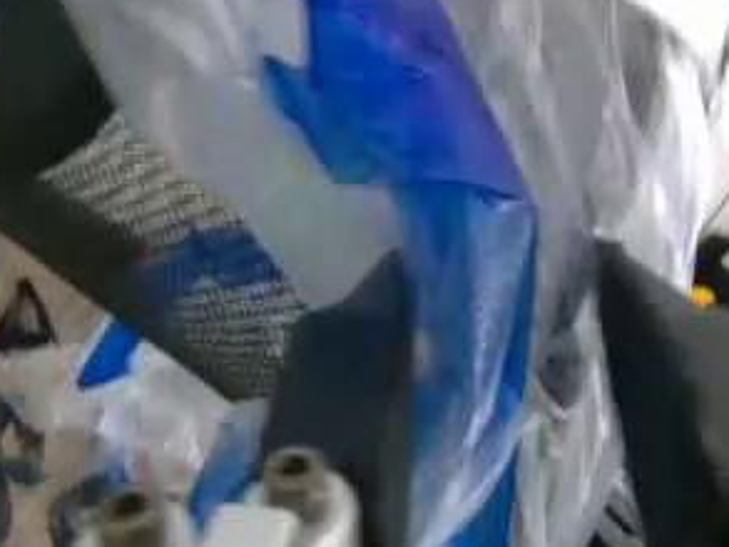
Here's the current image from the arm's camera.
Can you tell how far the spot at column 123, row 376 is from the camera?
0.573 meters
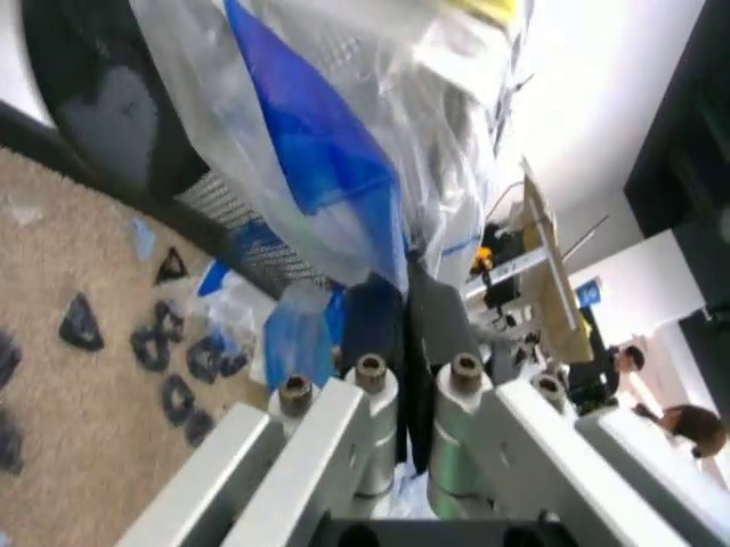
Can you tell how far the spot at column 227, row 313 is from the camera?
0.611 meters
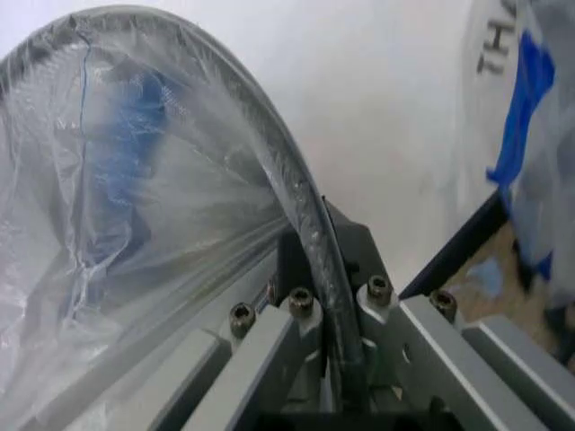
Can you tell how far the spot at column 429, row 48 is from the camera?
0.341 meters
